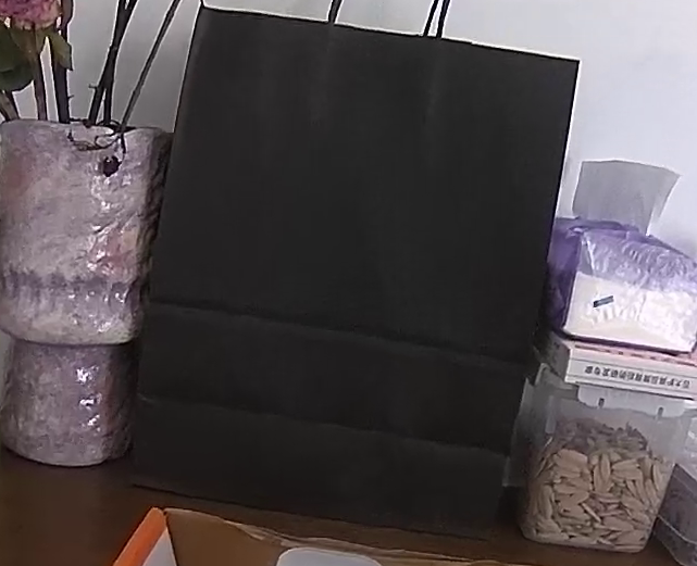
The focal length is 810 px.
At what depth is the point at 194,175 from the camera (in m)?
0.52

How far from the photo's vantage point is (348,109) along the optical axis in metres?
0.52

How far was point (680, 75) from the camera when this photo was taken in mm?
607

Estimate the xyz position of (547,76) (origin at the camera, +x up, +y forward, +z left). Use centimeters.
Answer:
(13.4, 49.6, -12.5)

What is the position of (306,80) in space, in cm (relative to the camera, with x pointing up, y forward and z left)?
(13.3, 52.1, 2.8)

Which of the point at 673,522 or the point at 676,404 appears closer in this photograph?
the point at 676,404

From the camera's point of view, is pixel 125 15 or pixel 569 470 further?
pixel 569 470

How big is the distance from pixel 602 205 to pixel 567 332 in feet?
0.40

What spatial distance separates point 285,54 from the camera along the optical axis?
521 mm

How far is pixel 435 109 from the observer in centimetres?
51.6

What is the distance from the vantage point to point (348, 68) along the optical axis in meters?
0.52

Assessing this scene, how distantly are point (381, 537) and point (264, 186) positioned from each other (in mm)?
244

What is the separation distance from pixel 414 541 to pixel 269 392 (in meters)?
0.14

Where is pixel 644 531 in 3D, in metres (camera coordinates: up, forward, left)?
(-0.174, 0.535, -0.213)

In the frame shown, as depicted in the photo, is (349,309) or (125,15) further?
(349,309)

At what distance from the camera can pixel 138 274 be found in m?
0.54

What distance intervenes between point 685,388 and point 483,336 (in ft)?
0.45

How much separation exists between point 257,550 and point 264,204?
0.24 m

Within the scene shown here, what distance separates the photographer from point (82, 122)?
50.9 cm

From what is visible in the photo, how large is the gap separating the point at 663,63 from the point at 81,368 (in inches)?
19.80

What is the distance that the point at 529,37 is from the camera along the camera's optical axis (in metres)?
0.61
